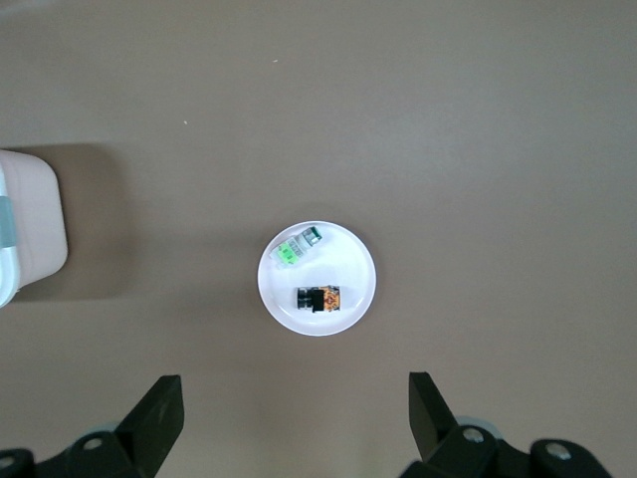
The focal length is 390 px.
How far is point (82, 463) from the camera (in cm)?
9.5
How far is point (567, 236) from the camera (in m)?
0.582
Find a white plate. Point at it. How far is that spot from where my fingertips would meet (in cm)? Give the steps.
Where the fingertips would meet: pixel (295, 380), depth ≈ 16.4 cm
White plate: pixel (339, 261), depth ≈ 60.9 cm
Ahead = object depth − fingertip depth = 60.9 − 16.4 = 44.5 cm
Right of the fingertips ≈ 4.1 cm
Down from the fingertips ≈ -2.7 cm
Total distance = √(ahead² + right² + down²) = √(44.5² + 4.1² + (-2.7)²) = 44.8 cm
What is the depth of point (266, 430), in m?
0.663
